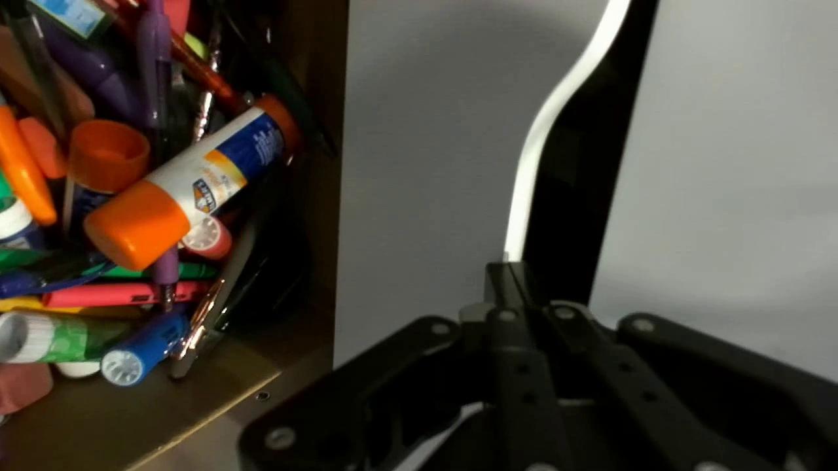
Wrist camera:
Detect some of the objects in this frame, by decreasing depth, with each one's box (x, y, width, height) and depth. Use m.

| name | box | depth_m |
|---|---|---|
| silver pen | [192, 12, 30, 131] | 0.231 |
| open drawer | [0, 0, 348, 471] | 0.215 |
| pink highlighter | [42, 281, 170, 26] | 0.209 |
| blue marker | [101, 304, 91, 83] | 0.204 |
| orange glue stick | [63, 120, 87, 116] | 0.196 |
| pink highlighter | [0, 363, 53, 52] | 0.196 |
| pink eraser | [18, 117, 49, 62] | 0.195 |
| purple pen | [40, 20, 106, 108] | 0.195 |
| orange marker | [0, 94, 57, 132] | 0.193 |
| purple pen | [137, 0, 42, 311] | 0.192 |
| blue marker | [0, 196, 45, 53] | 0.191 |
| blue pen | [0, 251, 113, 48] | 0.186 |
| green glue stick | [0, 310, 132, 53] | 0.184 |
| orange glue stick | [84, 95, 217, 175] | 0.183 |

